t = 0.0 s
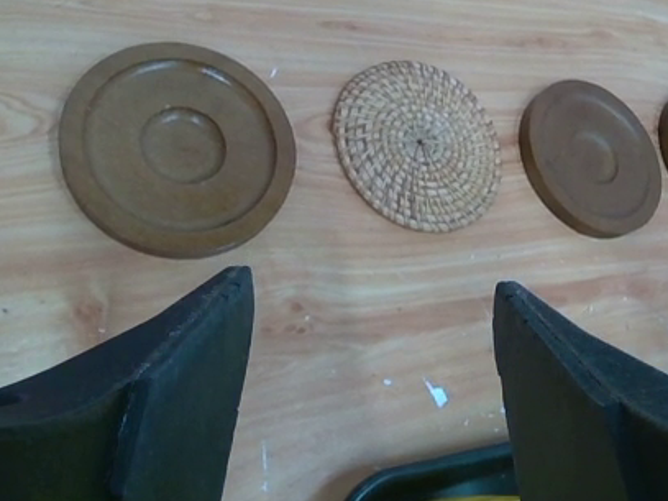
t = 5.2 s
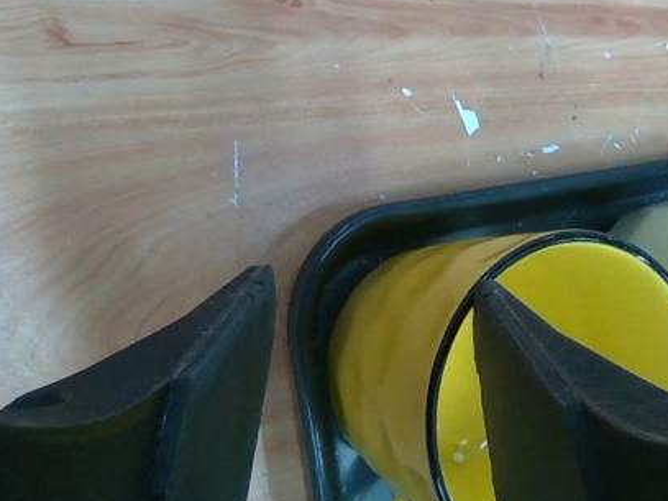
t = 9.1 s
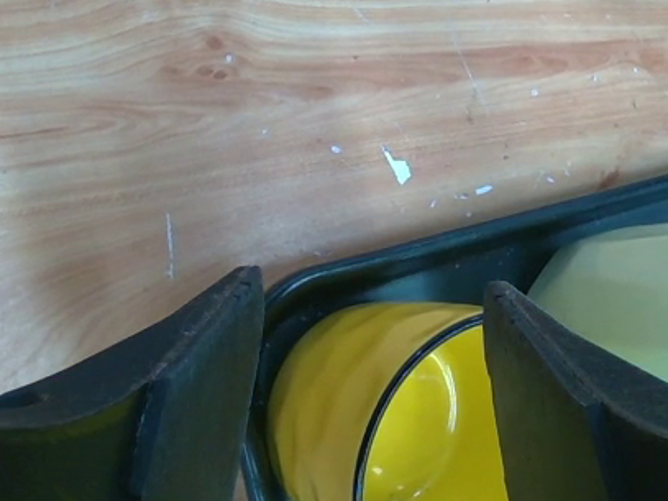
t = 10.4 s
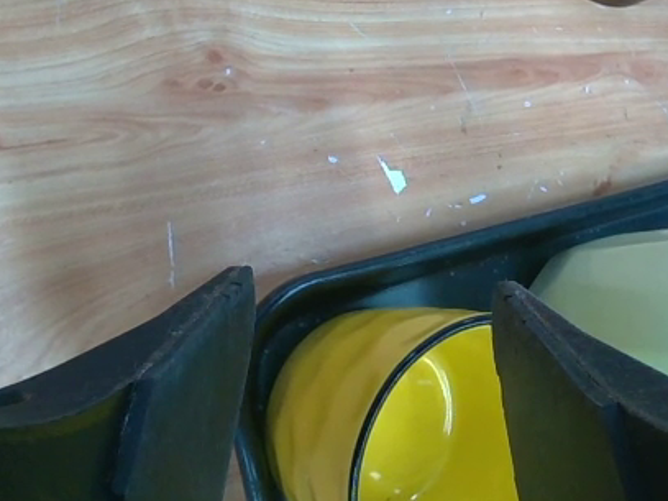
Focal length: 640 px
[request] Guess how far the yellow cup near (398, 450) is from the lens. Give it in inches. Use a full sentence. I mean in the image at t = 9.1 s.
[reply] The yellow cup near (398, 450) lies at roughly 9.5 inches from the camera.
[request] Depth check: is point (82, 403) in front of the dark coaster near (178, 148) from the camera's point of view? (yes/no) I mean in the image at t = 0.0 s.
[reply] yes
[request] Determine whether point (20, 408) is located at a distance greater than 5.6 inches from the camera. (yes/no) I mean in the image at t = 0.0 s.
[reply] no
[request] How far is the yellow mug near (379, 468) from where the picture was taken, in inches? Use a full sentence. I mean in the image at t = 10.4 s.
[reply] The picture puts the yellow mug near (379, 468) at a depth of 9.6 inches.
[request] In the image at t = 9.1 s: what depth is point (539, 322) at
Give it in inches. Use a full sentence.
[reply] Point (539, 322) sits 4.4 inches from the camera.
